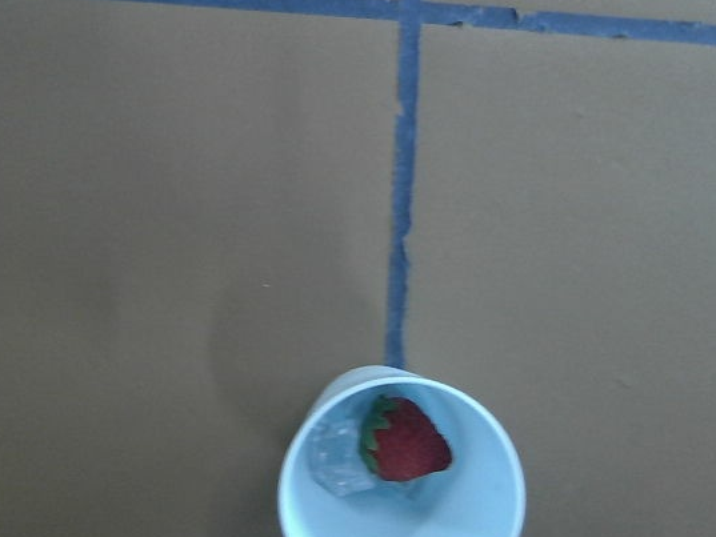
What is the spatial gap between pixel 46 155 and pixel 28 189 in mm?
17

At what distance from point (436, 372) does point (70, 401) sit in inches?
6.38

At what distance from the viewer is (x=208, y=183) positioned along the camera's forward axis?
272 millimetres

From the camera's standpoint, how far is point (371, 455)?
26.5cm

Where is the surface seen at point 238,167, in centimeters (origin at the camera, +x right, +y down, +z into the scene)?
(-5.3, -4.5, 27.3)

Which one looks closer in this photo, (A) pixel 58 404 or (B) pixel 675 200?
(A) pixel 58 404

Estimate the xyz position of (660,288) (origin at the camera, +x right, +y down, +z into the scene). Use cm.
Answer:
(14.0, 0.9, 28.9)

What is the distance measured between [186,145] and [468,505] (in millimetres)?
188

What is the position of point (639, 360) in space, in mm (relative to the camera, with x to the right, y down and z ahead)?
(130, 42, 289)

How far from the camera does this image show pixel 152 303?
0.271 m

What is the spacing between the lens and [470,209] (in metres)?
0.282

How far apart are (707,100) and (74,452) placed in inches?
12.91

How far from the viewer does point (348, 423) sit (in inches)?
10.68

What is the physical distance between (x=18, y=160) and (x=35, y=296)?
0.060m

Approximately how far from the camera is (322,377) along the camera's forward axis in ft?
0.910

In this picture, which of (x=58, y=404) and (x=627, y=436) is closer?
(x=58, y=404)

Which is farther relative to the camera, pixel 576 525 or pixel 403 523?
pixel 576 525

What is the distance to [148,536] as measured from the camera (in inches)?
10.72

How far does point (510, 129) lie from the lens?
0.283 metres

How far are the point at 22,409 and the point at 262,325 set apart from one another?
0.360 ft

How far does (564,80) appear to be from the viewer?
11.18 inches
